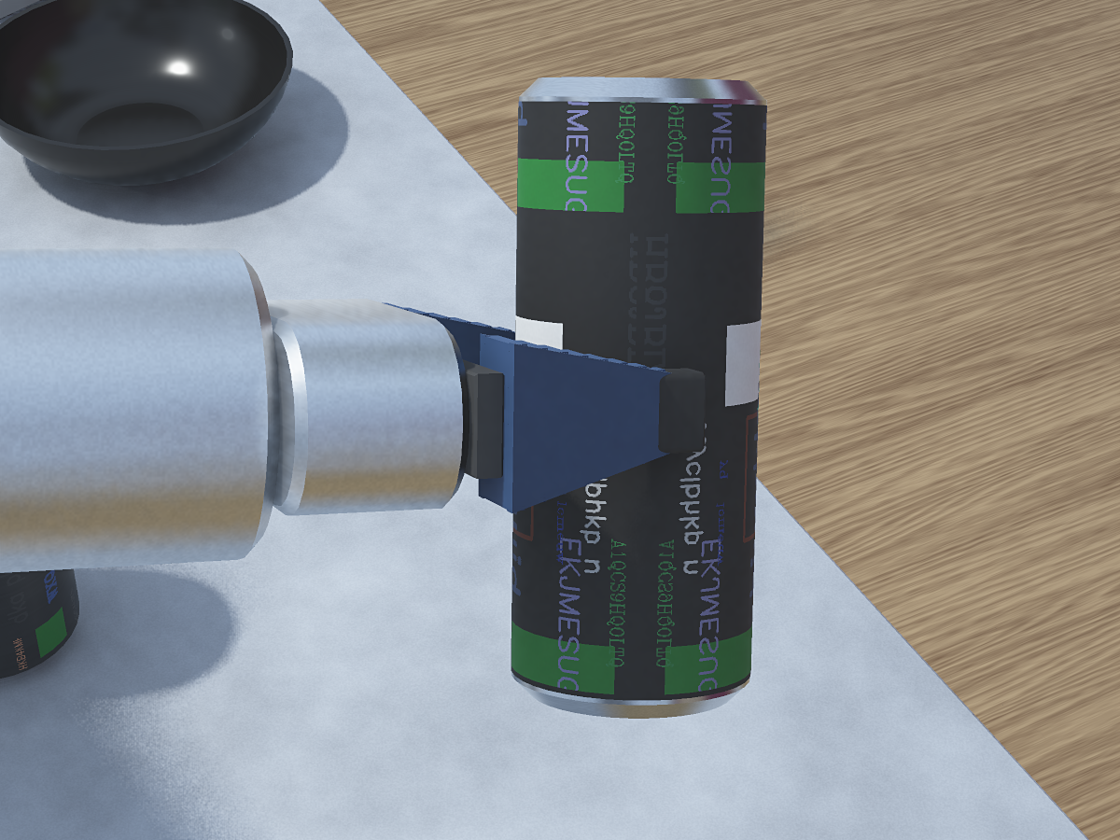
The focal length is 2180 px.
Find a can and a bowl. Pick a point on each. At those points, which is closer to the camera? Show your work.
Can: at (649, 293), depth ≈ 44.4 cm
Bowl: at (138, 85), depth ≈ 113.1 cm
Depths: 44.4 < 113.1
Closer to the camera: can
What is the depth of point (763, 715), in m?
0.811
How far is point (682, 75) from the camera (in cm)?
271.0
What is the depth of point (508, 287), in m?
1.013
